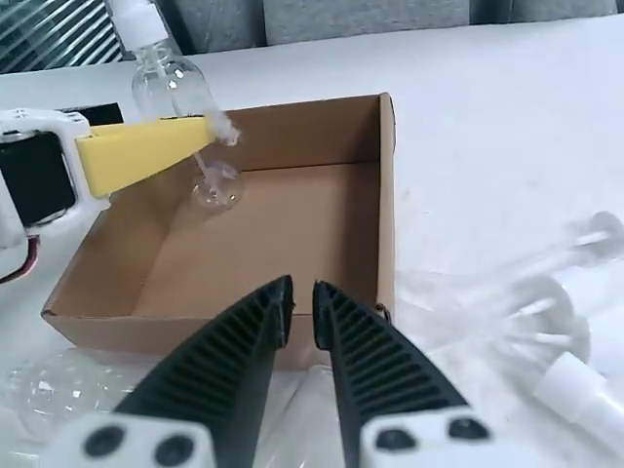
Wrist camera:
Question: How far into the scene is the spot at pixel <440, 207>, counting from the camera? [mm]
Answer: approx. 274 mm

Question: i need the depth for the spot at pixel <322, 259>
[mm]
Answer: approx. 256 mm

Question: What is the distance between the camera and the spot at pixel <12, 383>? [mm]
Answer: approx. 242 mm

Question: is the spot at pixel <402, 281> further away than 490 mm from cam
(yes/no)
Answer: no

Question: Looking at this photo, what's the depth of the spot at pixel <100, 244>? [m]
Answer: approx. 0.236 m

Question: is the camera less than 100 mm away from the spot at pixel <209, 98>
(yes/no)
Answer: no

